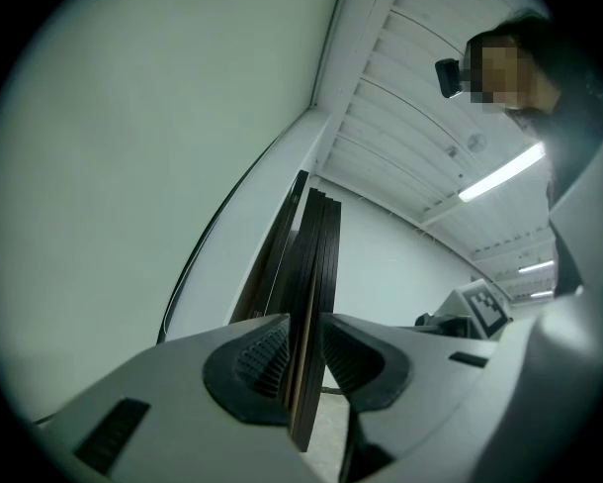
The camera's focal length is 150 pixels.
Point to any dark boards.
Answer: <317, 262>
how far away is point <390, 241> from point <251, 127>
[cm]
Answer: 227.6 centimetres
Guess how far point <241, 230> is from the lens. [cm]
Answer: 71.5 centimetres
